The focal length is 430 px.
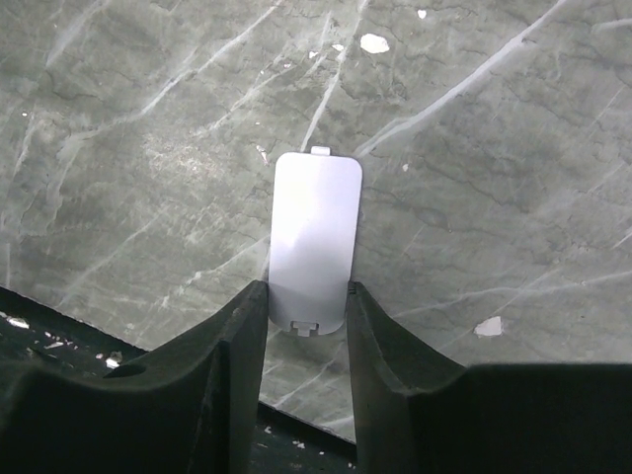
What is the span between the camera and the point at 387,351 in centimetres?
8.4

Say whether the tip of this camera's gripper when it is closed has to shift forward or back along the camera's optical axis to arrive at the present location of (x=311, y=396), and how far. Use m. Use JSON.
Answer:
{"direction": "forward", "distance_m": 0.020}

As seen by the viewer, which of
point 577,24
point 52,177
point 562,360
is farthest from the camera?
point 562,360

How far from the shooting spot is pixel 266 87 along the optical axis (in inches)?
5.07

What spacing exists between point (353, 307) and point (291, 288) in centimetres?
3.5

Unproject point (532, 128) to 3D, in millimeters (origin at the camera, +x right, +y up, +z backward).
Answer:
(67, 33, -131)

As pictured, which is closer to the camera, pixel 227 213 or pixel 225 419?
pixel 225 419

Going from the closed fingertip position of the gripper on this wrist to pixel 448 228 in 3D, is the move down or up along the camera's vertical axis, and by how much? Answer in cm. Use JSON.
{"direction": "up", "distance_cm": 2.1}

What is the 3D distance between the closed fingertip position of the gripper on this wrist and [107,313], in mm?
75

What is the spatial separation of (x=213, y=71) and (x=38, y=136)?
0.200 ft

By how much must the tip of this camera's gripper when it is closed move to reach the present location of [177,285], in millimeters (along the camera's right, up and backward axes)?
(-46, 1, -4)

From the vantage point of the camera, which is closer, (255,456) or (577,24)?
(577,24)

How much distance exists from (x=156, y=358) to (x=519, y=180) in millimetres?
118

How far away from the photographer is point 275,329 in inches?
6.26

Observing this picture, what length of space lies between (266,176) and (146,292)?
0.204 ft

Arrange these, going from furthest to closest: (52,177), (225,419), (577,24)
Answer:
(52,177) > (577,24) > (225,419)

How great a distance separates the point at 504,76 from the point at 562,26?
0.79 inches

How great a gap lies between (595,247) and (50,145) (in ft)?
0.602

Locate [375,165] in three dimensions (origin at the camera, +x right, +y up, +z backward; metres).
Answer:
(0.019, 0.023, -0.136)

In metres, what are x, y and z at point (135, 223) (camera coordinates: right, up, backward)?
(-0.061, 0.005, -0.145)

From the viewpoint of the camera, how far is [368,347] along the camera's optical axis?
0.289ft

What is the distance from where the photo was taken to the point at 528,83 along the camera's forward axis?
0.414 feet

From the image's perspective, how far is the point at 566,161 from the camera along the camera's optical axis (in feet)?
0.440

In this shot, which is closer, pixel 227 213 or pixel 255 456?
pixel 227 213

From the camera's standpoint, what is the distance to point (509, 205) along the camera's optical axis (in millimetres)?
140

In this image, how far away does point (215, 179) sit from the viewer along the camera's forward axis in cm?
13.9

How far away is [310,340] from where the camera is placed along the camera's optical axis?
160 mm
